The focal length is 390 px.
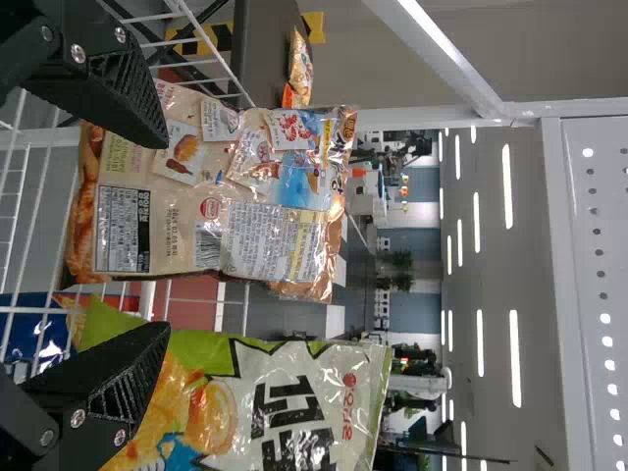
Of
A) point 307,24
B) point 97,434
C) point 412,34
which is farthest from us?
point 307,24

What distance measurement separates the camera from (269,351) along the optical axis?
0.905ft

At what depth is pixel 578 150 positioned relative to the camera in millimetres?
310

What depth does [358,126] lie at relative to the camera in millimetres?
348

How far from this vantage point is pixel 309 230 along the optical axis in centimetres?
29.7

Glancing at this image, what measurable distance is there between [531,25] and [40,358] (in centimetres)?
209.0

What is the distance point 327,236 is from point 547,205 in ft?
0.581

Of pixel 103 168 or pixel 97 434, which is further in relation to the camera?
pixel 103 168

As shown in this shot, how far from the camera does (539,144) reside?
321 millimetres

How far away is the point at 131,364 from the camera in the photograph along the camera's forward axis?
4.82 inches

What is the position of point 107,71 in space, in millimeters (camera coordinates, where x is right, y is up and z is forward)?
(-63, 49, 114)

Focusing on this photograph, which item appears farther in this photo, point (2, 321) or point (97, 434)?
point (2, 321)

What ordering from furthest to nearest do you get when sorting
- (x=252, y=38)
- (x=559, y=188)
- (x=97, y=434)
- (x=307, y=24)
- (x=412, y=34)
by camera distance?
(x=307, y=24) > (x=252, y=38) > (x=559, y=188) > (x=412, y=34) > (x=97, y=434)

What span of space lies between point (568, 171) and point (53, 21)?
0.340 m

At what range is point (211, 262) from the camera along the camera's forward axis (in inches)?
11.18

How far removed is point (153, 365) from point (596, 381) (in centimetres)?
29.3

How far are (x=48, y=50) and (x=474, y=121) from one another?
311 millimetres

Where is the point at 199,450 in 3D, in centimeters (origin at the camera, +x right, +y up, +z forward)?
(-7.4, -13.7, 24.0)

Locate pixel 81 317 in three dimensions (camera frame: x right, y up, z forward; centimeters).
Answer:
(-17.5, -6.3, 28.4)

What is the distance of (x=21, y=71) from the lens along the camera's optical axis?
0.085 meters

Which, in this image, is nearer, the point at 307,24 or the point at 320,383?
the point at 320,383

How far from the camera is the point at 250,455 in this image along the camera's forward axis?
24.7cm

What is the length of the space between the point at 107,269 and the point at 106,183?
0.059 m
